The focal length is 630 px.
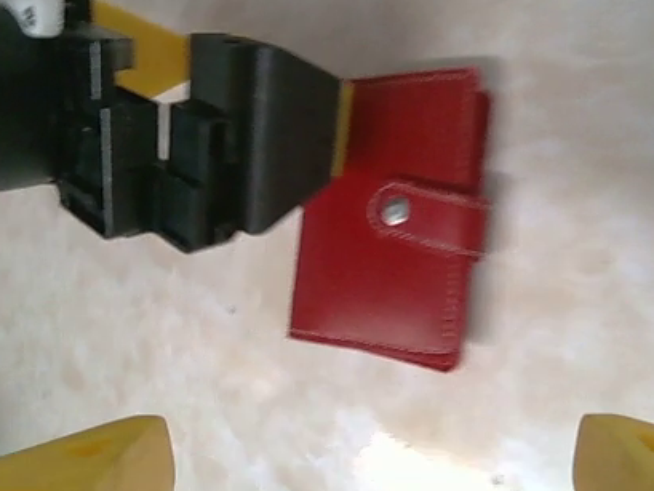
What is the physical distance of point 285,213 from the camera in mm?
207

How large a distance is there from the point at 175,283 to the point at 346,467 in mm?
129

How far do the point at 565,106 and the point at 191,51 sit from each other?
0.409 ft

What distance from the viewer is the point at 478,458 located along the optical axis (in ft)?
0.73

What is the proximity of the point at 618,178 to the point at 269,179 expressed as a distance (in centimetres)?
11.2

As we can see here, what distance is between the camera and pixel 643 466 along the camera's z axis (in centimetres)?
7.2

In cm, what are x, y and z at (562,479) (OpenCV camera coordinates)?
(7.7, 7.6, 20.4)

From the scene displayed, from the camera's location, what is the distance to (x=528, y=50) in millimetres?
218

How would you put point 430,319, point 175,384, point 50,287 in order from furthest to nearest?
point 50,287 > point 175,384 > point 430,319

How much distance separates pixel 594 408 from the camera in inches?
7.82

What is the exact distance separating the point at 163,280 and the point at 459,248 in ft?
0.57

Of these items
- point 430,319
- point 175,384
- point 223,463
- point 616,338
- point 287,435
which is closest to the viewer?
point 616,338

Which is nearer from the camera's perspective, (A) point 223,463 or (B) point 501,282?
(B) point 501,282

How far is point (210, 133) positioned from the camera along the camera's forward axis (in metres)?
0.18

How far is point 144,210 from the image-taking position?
197 mm

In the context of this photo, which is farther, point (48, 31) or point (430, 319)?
point (430, 319)

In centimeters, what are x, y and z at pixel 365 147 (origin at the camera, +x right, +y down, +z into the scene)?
(1.5, -3.7, 23.7)

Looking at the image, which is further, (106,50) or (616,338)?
(616,338)

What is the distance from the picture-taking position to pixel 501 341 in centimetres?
21.9

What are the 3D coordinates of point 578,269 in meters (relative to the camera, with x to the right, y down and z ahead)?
(0.083, 0.008, 0.204)

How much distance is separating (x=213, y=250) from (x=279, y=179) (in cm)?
11.8

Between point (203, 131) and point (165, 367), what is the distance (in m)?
0.18

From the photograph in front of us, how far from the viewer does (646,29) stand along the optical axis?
7.63 inches
